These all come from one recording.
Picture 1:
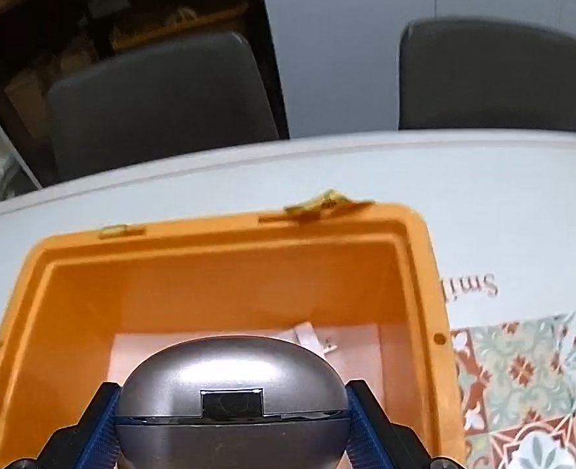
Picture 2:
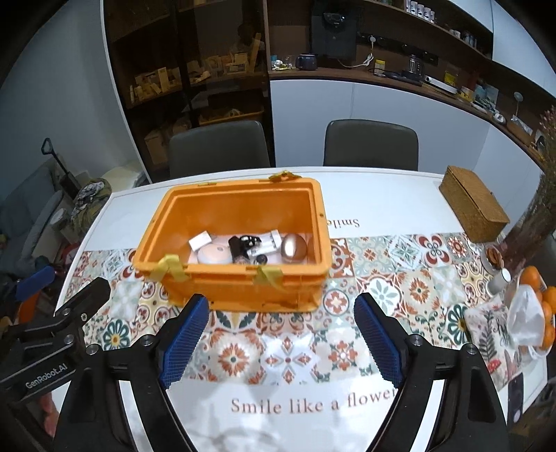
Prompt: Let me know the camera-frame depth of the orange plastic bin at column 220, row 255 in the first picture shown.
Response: 27.7 centimetres

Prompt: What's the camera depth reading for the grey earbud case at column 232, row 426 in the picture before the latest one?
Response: 8.5 centimetres

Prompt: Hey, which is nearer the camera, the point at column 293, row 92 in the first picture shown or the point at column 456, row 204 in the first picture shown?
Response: the point at column 456, row 204 in the first picture shown

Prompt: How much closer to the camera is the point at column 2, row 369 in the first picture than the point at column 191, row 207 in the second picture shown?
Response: 19.1 centimetres

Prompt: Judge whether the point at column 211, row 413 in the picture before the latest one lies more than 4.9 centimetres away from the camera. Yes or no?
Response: yes

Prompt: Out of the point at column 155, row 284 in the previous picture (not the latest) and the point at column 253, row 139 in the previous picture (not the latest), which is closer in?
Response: the point at column 155, row 284 in the previous picture (not the latest)

